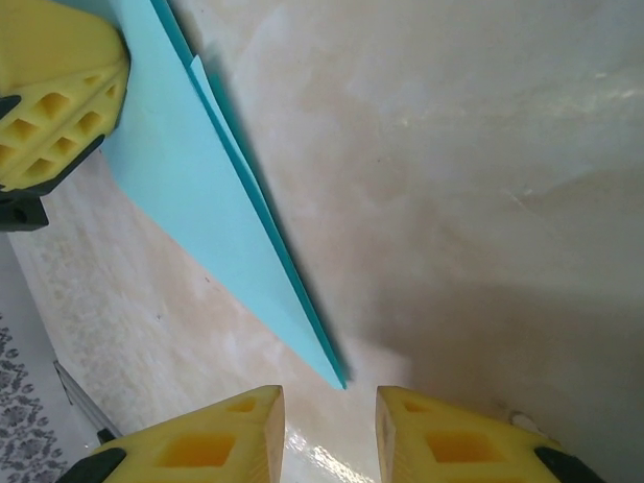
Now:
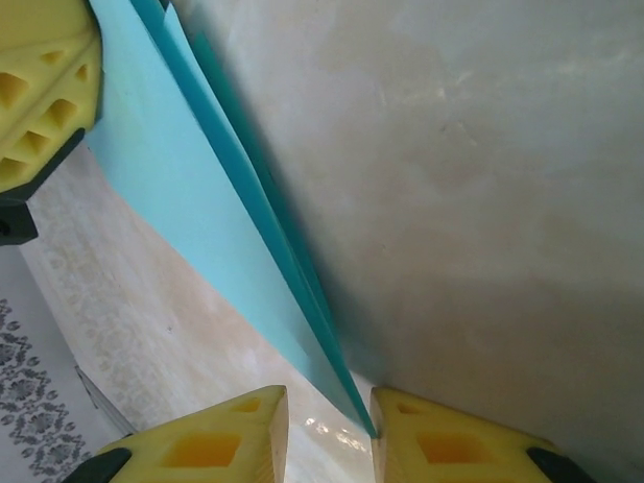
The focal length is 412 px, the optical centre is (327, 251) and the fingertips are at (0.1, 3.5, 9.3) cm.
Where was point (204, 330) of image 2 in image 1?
[189, 316]
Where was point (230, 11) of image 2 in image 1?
[234, 62]
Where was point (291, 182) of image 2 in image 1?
[273, 191]
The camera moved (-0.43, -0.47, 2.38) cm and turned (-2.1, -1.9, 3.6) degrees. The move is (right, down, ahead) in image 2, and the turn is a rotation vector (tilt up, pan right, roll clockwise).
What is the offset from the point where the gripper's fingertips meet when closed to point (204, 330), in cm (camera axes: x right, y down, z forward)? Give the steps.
Same point in image 1: (189, 316)
Lens distortion: small
Without the rotation = (189, 316) rotated by (2.1, 1.9, -3.6) degrees = (209, 308)
Disparity in y = 308 - 330 = -22 px
Pixels from centre = 308 - 251 = 57 px
Depth = (focal length * move down - pixels from centre * move ahead) / disparity = (412 * (-0.47) - 57 * 2.38) / (-22) = (-193.64 - 135.66) / (-22) = -329.3 / (-22) = 15.0 cm
Right of the camera = (x - centre x) * depth / focal length = (204 - 327) * 15.0 / 412 = -4.5 cm
Down from the camera = (y - centre y) * depth / focal length = (330 - 251) * 15.0 / 412 = 2.9 cm
Offset = (right, down, depth) - fingertips = (-4.5, 2.9, 15.0) - (0.1, 3.5, 9.3) = (-4.6, -0.6, 5.7) cm
Would closing now pinch that exact spot? no
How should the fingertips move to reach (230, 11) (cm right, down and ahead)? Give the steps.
Same point in image 1: (234, 62)
Lens distortion: small
Without the rotation = (234, 62) rotated by (2.1, 1.9, -3.6) degrees = (235, 51)
Disparity in y = 51 - 11 = 40 px
Pixels from centre = 51 - 251 = -200 px
Depth = (focal length * move down - pixels from centre * move ahead) / disparity = (412 * (-0.47) - (-200) * 2.38) / 40 = (-193.64 - (-476)) / 40 = 282.36 / 40 = 7.1 cm
Right of the camera = (x - centre x) * depth / focal length = (230 - 327) * 7.1 / 412 = -1.7 cm
Down from the camera = (y - centre y) * depth / focal length = (11 - 251) * 7.1 / 412 = -4.1 cm
Offset = (right, down, depth) - fingertips = (-1.7, -4.1, 7.1) - (0.1, 3.5, 9.3) = (-1.8, -7.6, -2.2) cm
Would closing now pinch that exact spot? no
